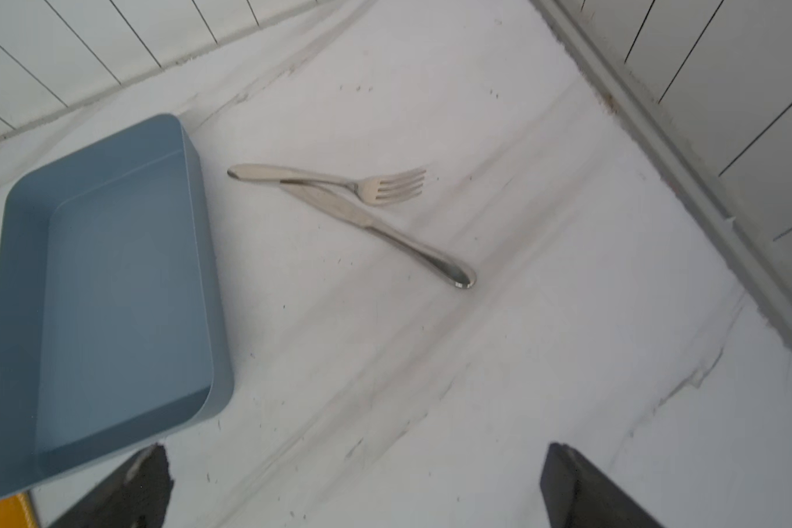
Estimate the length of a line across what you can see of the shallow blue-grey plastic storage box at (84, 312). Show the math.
True span ~ 25.9 cm
Opposite edges: (62, 157), (106, 454)
Span in pixels = sqrt((106 - 62)**2 + (454 - 157)**2) = 300 px
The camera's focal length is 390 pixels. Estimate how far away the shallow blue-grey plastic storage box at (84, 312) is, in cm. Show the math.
Distance from the camera = focal length * true span / span in pixels = 390 * 25.9 / 300 = 33.7 cm
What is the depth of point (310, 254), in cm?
32.9
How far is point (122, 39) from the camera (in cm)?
45.6
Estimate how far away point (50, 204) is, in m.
0.400
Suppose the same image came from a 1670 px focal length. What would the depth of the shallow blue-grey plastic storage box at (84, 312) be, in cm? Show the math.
Distance from the camera = focal length * true span / span in pixels = 1670 * 25.9 / 300 = 144.2 cm
